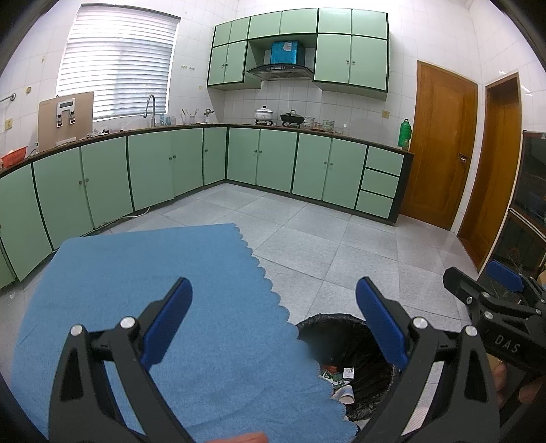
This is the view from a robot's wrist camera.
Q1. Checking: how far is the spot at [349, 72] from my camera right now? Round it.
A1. 166 cm

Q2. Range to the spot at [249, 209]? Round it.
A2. 201 cm

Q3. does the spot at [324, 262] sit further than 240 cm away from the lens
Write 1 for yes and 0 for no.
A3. 0

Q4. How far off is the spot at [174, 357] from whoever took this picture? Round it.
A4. 22 cm

